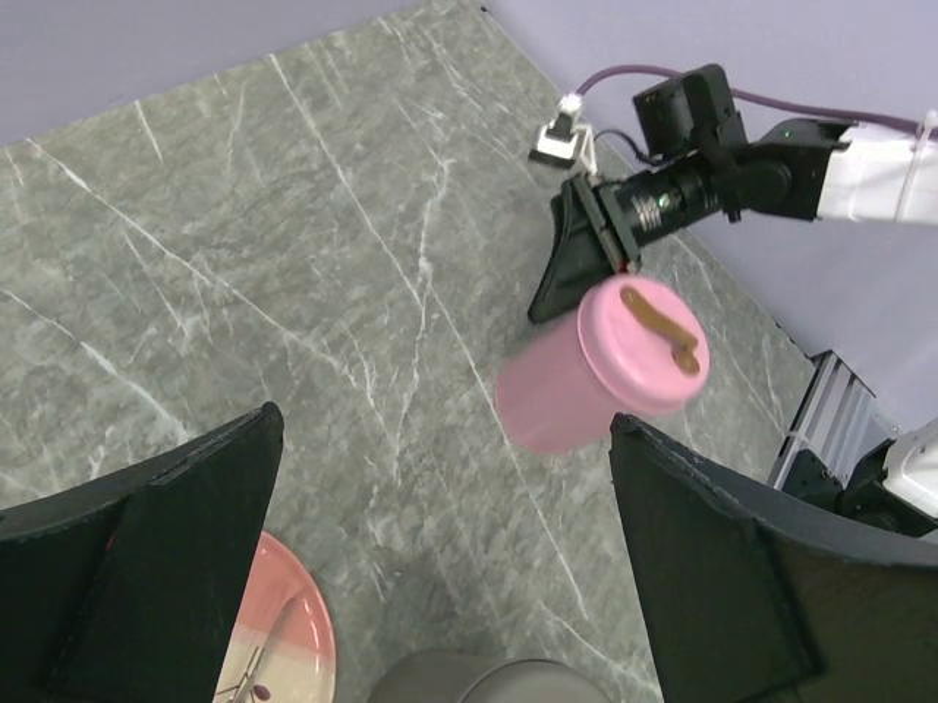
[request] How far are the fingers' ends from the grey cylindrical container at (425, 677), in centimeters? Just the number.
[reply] 26.7
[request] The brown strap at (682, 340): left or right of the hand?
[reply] right
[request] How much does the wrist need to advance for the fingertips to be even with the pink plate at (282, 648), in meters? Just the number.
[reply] 0.008
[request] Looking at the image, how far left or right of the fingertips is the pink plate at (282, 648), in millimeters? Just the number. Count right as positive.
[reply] -118
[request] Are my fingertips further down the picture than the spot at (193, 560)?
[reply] no
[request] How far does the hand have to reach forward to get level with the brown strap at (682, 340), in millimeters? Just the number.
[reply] 197
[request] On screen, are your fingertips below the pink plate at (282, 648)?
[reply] no
